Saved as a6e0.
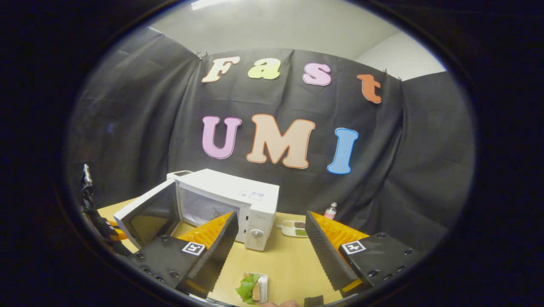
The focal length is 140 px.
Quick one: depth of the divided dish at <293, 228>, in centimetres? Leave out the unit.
60.5

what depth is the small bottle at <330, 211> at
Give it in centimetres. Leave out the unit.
61.8

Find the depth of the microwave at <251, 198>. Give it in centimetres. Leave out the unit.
45.9

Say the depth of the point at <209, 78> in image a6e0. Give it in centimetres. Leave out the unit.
80.9

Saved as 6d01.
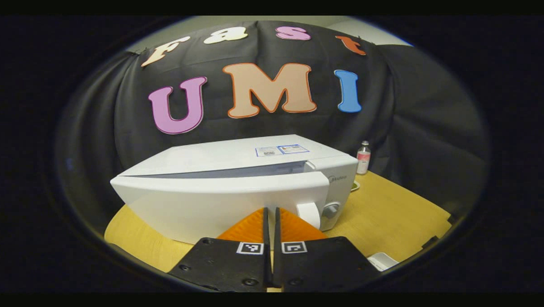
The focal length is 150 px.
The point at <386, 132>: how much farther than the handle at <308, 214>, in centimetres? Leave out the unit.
53.2

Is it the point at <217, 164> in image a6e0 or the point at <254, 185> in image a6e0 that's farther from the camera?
point at <217, 164> in image a6e0

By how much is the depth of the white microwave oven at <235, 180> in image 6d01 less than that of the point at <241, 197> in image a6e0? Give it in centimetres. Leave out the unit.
31.0

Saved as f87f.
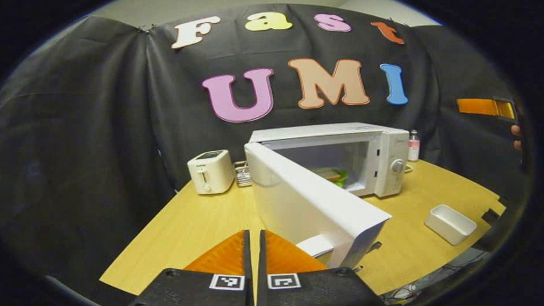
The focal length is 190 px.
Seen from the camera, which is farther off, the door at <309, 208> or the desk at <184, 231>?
desk

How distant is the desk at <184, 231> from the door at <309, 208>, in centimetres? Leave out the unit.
40.7

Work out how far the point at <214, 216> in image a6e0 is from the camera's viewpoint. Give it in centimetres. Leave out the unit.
52.9

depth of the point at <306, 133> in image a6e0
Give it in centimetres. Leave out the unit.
74.2

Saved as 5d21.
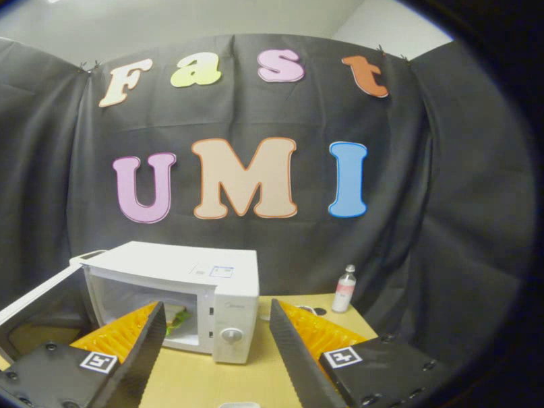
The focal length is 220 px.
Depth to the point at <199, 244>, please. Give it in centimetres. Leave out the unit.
74.2

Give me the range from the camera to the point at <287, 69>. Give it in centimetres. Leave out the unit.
73.8

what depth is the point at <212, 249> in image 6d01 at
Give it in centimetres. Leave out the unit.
6.3

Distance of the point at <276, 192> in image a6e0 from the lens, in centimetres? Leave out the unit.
56.6

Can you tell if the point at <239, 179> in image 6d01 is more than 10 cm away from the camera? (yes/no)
yes

